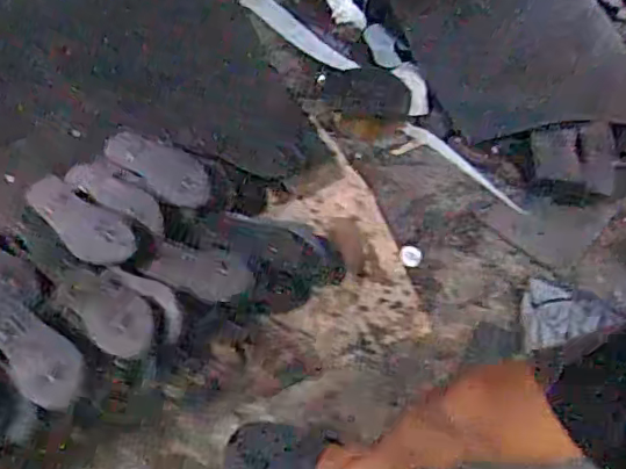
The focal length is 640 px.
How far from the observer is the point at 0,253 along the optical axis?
1.139m

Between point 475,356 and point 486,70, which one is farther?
point 486,70

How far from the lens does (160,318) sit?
1.081 metres

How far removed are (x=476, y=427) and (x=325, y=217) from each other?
530 mm

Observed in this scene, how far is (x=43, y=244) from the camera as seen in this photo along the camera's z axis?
3.774 ft

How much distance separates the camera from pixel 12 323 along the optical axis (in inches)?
39.26

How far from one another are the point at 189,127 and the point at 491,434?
0.911 m

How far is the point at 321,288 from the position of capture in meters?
1.266

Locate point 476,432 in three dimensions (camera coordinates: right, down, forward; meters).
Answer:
(0.291, 0.352, 1.137)

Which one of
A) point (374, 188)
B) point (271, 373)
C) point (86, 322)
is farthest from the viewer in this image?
point (374, 188)

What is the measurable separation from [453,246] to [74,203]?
30.70 inches

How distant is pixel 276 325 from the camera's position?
47.41 inches

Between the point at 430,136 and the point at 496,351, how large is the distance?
0.594 m

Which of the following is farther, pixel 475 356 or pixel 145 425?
pixel 475 356

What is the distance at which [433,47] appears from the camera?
1.827 m

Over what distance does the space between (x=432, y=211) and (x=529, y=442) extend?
1.803ft

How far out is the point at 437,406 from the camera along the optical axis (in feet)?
3.868

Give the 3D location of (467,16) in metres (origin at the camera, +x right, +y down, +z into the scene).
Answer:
(0.468, -0.660, 1.940)

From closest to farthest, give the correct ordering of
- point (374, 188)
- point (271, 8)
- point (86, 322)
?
1. point (86, 322)
2. point (374, 188)
3. point (271, 8)

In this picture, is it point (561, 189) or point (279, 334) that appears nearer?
point (279, 334)

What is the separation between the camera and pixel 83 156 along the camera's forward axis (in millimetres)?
1344

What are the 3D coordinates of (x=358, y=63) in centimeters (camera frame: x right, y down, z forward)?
(12.5, -47.1, 176.2)

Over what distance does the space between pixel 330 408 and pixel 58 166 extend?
0.717 m
